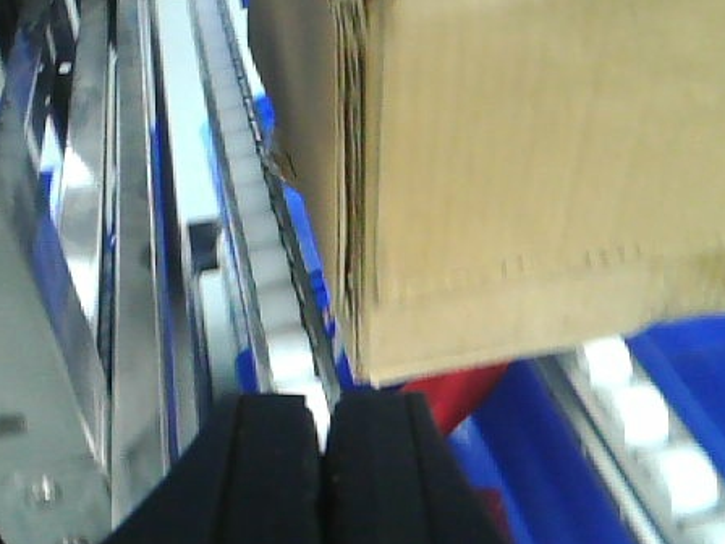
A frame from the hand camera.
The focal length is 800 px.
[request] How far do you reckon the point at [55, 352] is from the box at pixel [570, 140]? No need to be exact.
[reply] 8 inches
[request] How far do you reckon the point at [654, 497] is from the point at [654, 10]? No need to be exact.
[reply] 8 inches
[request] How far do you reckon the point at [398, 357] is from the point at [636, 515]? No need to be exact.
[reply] 5 inches
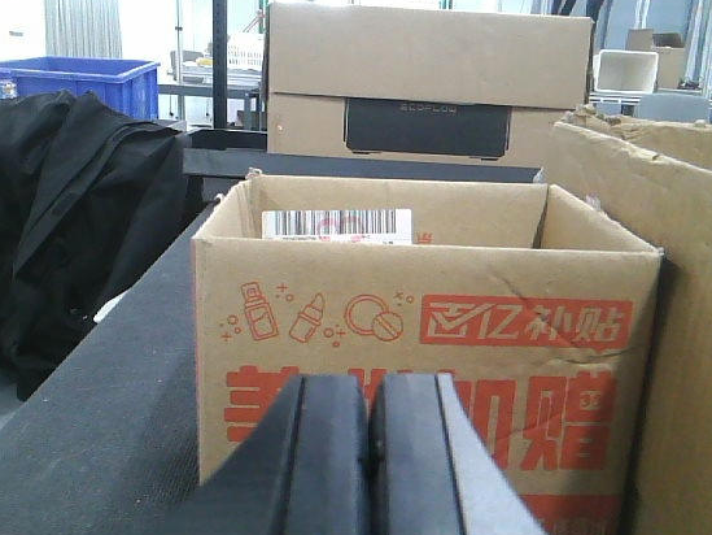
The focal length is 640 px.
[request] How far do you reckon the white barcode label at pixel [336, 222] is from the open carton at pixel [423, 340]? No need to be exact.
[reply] 6 inches
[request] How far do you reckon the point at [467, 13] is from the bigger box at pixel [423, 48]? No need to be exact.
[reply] 3 inches
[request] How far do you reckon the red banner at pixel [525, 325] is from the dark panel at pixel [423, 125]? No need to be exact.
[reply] 27 inches
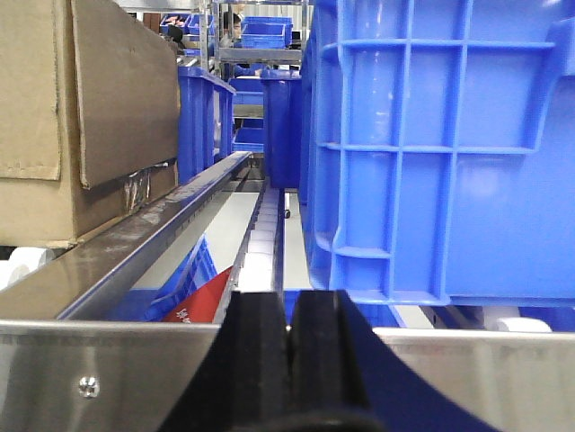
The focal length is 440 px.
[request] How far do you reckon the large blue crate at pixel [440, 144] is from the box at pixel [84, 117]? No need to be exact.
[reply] 10 inches
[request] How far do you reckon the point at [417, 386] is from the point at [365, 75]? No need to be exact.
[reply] 7 inches
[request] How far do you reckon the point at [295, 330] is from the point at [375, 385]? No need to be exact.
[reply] 1 inch
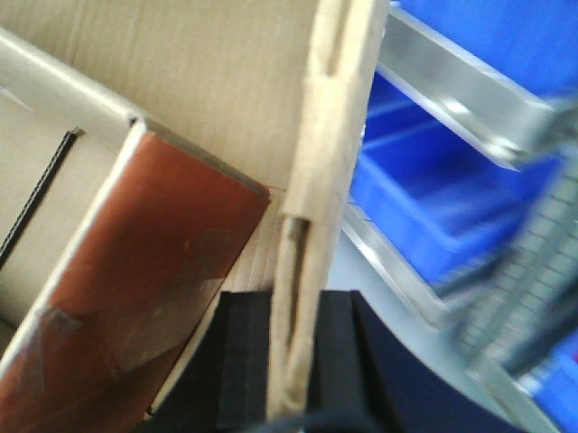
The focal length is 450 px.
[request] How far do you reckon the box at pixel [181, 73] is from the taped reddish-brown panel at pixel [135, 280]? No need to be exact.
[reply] 7 inches
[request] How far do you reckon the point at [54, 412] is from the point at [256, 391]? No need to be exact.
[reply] 4 inches
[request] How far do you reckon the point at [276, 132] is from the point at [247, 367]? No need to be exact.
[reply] 8 inches
